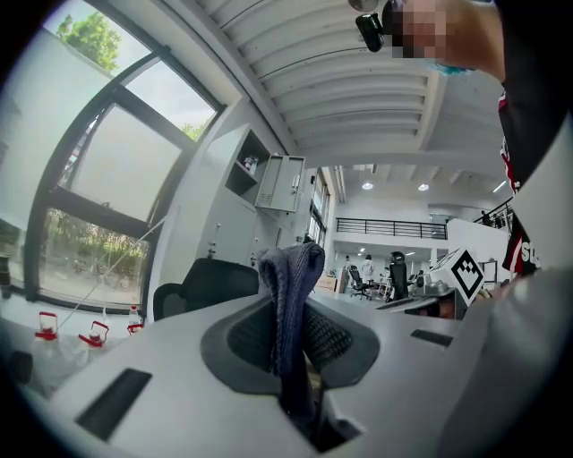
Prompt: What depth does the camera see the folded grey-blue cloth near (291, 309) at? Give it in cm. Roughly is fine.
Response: roughly 8 centimetres

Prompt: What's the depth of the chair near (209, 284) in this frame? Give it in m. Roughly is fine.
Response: roughly 0.47 metres

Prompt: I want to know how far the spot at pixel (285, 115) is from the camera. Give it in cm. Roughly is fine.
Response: roughly 158 centimetres

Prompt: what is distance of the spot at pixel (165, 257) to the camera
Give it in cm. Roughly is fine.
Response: roughly 69 centimetres

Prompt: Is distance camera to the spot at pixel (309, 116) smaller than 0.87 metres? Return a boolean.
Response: false

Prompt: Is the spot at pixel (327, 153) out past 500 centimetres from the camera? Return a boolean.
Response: false

